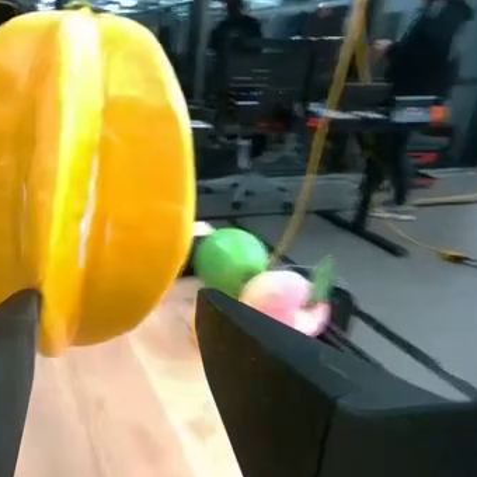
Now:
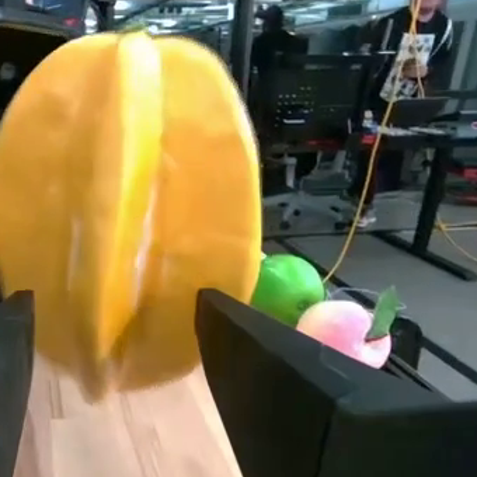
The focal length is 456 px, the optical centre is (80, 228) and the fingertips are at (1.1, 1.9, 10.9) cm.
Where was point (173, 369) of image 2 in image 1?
[117, 330]
